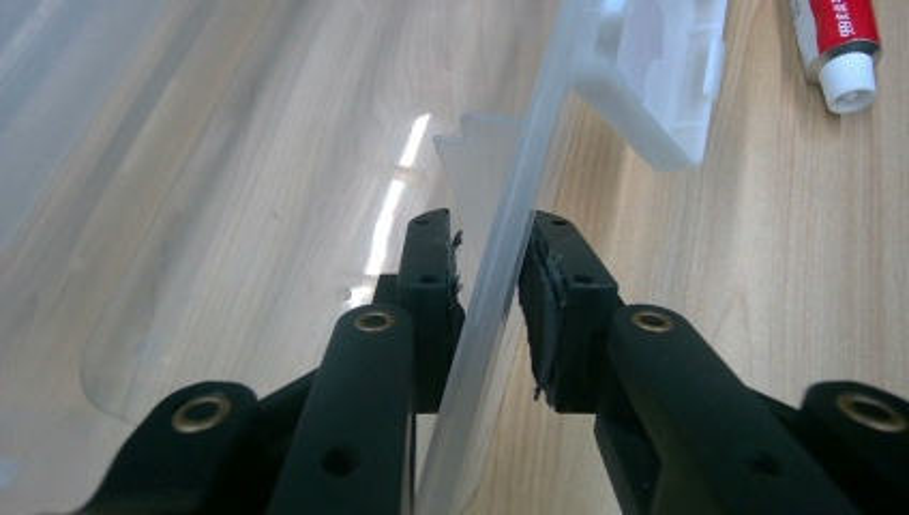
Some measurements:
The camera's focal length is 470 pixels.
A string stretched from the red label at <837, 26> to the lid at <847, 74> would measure 1.9 centimetres.
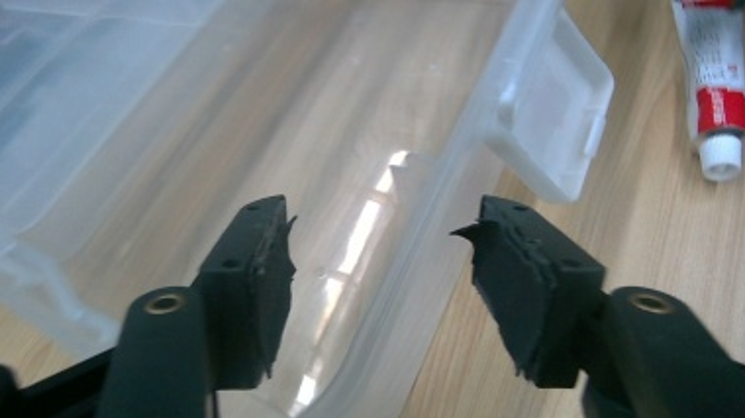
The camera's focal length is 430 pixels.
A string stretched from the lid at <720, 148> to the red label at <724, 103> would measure 2.4 centimetres.
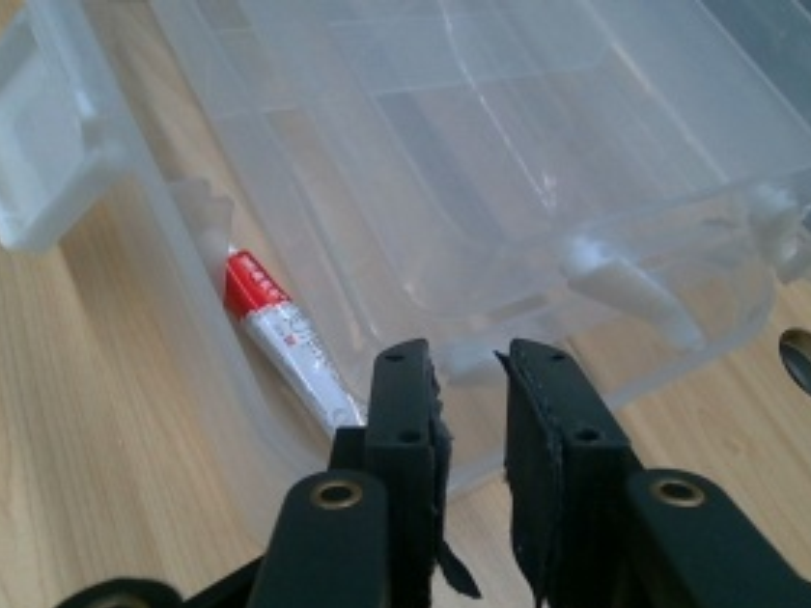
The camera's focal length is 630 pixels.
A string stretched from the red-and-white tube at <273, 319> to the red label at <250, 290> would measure 1.6 centimetres.
